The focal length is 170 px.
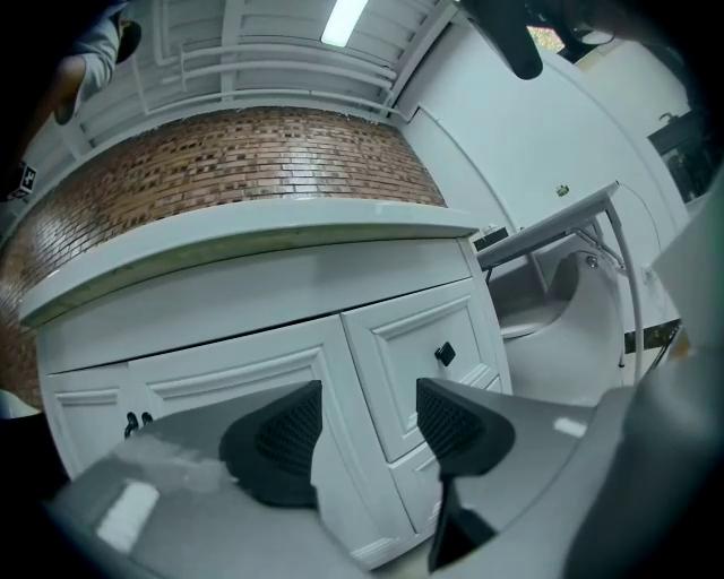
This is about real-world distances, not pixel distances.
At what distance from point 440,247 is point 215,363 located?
1.276 ft

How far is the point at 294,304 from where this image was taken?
0.621ft

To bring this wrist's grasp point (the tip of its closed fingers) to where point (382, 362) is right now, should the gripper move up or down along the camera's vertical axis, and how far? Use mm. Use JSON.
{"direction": "down", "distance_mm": 38}

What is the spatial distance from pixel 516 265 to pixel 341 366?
1101 mm

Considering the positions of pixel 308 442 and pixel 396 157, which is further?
pixel 396 157

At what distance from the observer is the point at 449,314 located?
0.908 ft

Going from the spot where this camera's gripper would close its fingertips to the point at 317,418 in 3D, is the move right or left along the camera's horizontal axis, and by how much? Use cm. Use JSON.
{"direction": "left", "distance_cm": 3.4}

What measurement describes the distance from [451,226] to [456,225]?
0.013m

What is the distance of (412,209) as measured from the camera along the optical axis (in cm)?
25.6

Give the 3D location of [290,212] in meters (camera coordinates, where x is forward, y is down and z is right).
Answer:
(0.176, -0.092, -0.085)

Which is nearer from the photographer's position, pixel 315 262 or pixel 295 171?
pixel 315 262

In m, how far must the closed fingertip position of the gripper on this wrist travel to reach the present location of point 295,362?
0.110

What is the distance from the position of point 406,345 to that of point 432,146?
5.409 feet

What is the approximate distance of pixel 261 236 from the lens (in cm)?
16.6

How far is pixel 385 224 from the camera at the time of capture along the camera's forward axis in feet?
0.741

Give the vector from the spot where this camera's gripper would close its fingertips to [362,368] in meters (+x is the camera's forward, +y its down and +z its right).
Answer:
(0.090, 0.041, -0.010)

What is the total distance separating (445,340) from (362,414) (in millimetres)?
171

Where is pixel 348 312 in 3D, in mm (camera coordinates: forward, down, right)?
(210, 26, -19)

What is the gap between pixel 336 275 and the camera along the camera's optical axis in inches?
8.57

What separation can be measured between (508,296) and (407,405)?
1026mm

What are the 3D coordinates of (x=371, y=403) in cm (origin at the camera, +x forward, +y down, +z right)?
(19.2, 14.0, 0.9)

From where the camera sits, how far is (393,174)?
3.439 ft

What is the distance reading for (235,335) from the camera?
6.24 inches

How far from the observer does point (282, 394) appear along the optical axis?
0.222 feet

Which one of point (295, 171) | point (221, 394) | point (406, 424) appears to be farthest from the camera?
point (295, 171)

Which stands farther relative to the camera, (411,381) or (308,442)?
(411,381)

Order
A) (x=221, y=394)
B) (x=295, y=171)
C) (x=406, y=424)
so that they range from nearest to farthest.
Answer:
(x=221, y=394) < (x=406, y=424) < (x=295, y=171)
